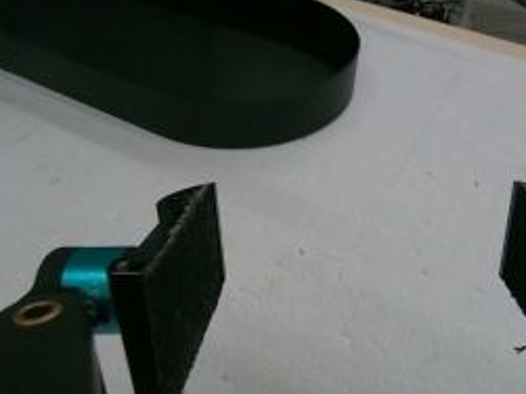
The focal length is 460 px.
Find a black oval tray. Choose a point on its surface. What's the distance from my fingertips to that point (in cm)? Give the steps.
Where the fingertips would meet: pixel (363, 264), depth ≈ 11.2 cm
Black oval tray: pixel (216, 66), depth ≈ 31.1 cm
Ahead = object depth - fingertip depth = 31.1 - 11.2 = 19.9 cm
Right of the fingertips ≈ -8.4 cm
Down from the fingertips ≈ -12.4 cm
Total distance = sqrt(ahead^2 + right^2 + down^2) = sqrt(19.9^2 + (-8.4)^2 + (-12.4)^2) = 24.9 cm
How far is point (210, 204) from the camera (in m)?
0.103
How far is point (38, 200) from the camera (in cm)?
21.5
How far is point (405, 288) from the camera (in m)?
0.196
